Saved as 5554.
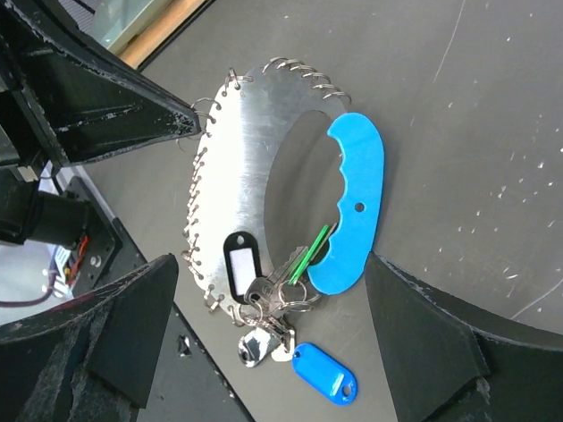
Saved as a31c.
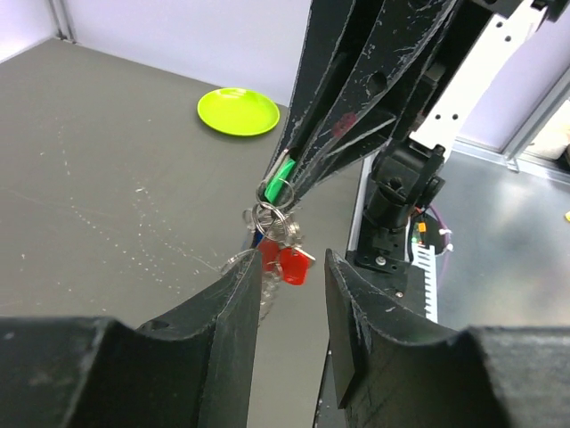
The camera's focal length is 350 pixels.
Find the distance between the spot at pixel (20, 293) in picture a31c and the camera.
The distance from the camera to the spot at pixel (20, 293) in picture a31c is 14.9 inches.
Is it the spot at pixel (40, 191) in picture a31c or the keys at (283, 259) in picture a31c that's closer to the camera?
The nearer to the camera, of the spot at pixel (40, 191) in picture a31c and the keys at (283, 259) in picture a31c, is the keys at (283, 259) in picture a31c.
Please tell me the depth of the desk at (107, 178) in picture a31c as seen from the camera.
The camera sees the desk at (107, 178) in picture a31c at a depth of 20.0 inches.
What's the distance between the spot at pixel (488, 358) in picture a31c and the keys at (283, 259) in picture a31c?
The direct distance between the spot at pixel (488, 358) in picture a31c and the keys at (283, 259) in picture a31c works out to 5.6 inches.
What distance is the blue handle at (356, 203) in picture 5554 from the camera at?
The camera is separated from the blue handle at (356, 203) in picture 5554 by 8.8 inches.
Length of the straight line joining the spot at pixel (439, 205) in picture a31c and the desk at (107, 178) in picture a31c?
The vector from the spot at pixel (439, 205) in picture a31c to the desk at (107, 178) in picture a31c has a length of 21.0 inches.
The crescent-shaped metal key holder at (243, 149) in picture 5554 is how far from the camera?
The camera sees the crescent-shaped metal key holder at (243, 149) in picture 5554 at a depth of 9.0 inches.
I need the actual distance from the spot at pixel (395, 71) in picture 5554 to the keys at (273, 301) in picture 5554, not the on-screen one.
The keys at (273, 301) in picture 5554 lies at a distance from the spot at pixel (395, 71) in picture 5554 of about 7.2 inches.
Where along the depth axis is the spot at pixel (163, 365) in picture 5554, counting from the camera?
From where the picture was taken, the spot at pixel (163, 365) in picture 5554 is about 12.2 inches away.
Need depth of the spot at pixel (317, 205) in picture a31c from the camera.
In camera coordinates, the spot at pixel (317, 205) in picture a31c has a depth of 21.5 inches.
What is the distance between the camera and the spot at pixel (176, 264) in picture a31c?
From the lens, the spot at pixel (176, 264) in picture a31c is about 17.2 inches away.
